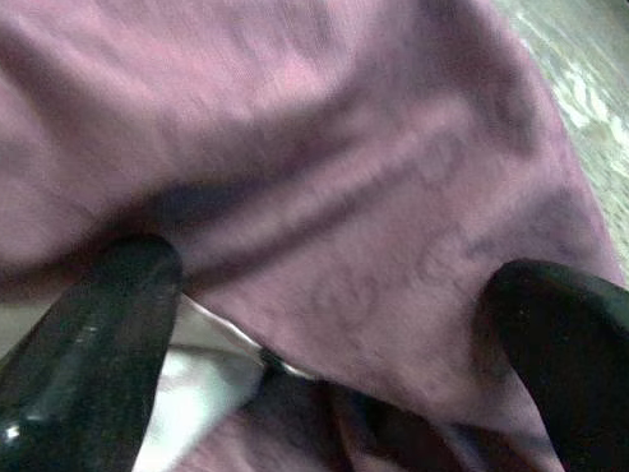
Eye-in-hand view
The camera's distance to the point at <491, 427> comes out to ten centimetres.
Of the point at <254, 130> and the point at <237, 385>, the one nearer the lens is the point at <254, 130>.
distance from the point at <618, 440> to the point at <481, 77> is roughly six centimetres
Between the point at <618, 440> and the point at <244, 264>, the one lying at greater depth is the point at <244, 264>.
